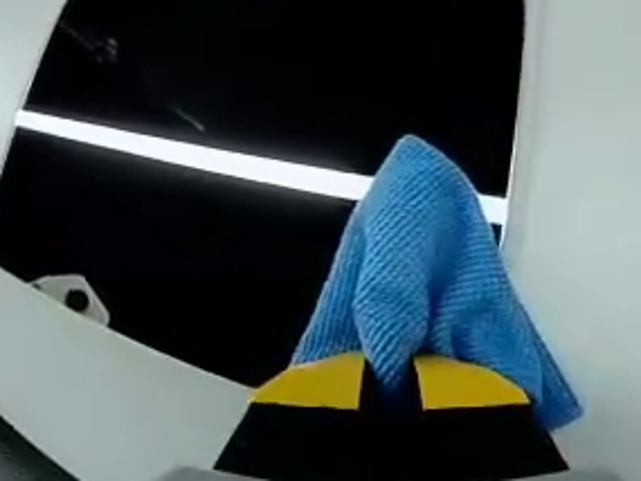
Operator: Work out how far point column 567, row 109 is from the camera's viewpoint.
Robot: 134 millimeters.
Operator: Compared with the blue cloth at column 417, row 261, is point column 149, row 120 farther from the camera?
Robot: Yes.
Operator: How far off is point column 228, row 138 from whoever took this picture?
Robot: 162 millimeters.
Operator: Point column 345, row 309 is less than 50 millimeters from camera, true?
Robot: No.
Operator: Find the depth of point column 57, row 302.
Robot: 184 millimeters.
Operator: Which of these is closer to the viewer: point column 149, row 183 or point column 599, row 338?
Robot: Point column 599, row 338.
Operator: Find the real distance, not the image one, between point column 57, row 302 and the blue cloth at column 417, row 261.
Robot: 160 millimeters.
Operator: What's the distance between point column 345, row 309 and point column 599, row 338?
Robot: 80 millimeters.
